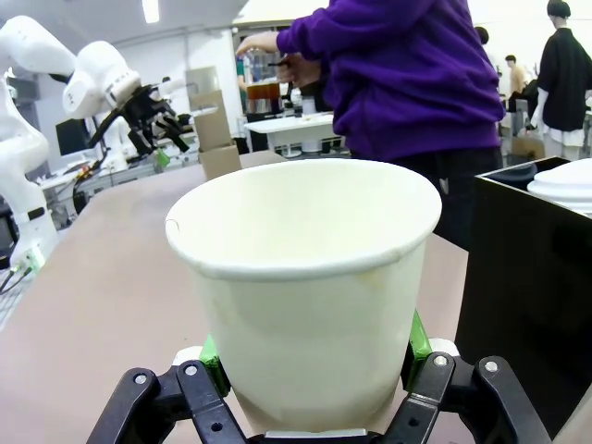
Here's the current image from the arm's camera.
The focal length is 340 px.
Question: In terms of depth, which comes first from the camera: the point at (85,212) or the tapered paper cup at (305,269)?
Answer: tapered paper cup at (305,269)

Question: Compare the depth of the point at (297,227) and the point at (140,241). Which is farther?
Answer: point at (140,241)

Question: Could you check which is nearer to the camera, the point at (348,376) or the point at (489,332)?
Answer: point at (348,376)

Question: Depth of the point at (24,380) from the viewer, in millimetres? Number only.
Answer: 235

Question: Camera-to-point at (181,426) range, in millimetres? Number only.
Answer: 199

